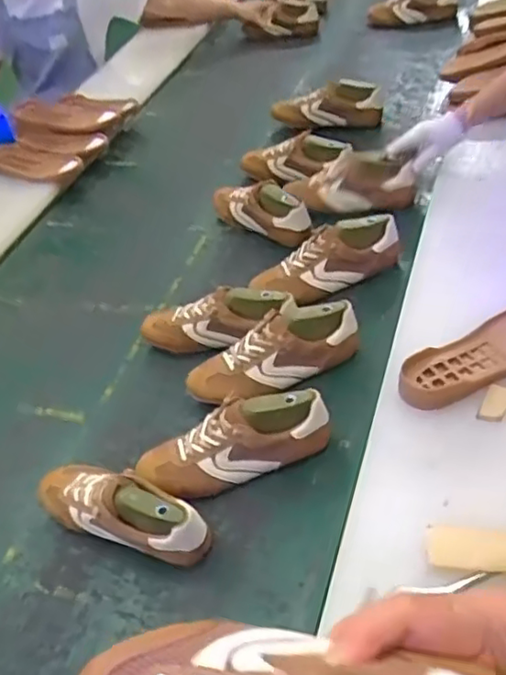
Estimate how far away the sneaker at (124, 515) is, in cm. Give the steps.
Opposite edges: (40, 481), (211, 539)
Actual size parallel to the image plane ≈ 22.7 cm
Apparent size = √((211 - 40)² + (539 - 481)²) = 181 px
Focal length ≈ 630 px
Depth = focal length × actual size / apparent size = 630 × 22.7 / 181 = 79.0 cm
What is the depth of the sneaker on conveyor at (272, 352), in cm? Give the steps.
Opposite edges: (188, 393), (354, 313)
Actual size parallel to the image plane ≈ 26.9 cm
Apparent size = √((354 - 188)² + (393 - 313)²) = 184 px
Depth = focal length × actual size / apparent size = 630 × 26.9 / 184 = 92.1 cm
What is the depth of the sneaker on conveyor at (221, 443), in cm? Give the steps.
Opposite edges: (144, 480), (326, 406)
Actual size parallel to the image plane ≈ 25.3 cm
Apparent size = √((326 - 144)² + (480 - 406)²) = 196 px
Depth = focal length × actual size / apparent size = 630 × 25.3 / 196 = 81.3 cm
